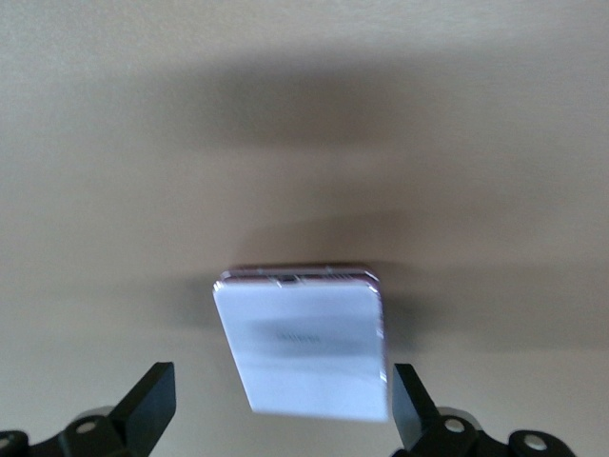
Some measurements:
Prompt: Depth to point x=330, y=41, please. Give it in cm.
Response: Depth: 11.9 cm.

Prompt: Can you estimate how far point x=330, y=41 is from point x=99, y=92 (cm)?
Response: That's roughly 8.9 cm.

Prompt: If I'm looking through this camera, how far away is point x=99, y=92 (cm)?
Response: 13.8 cm or so.

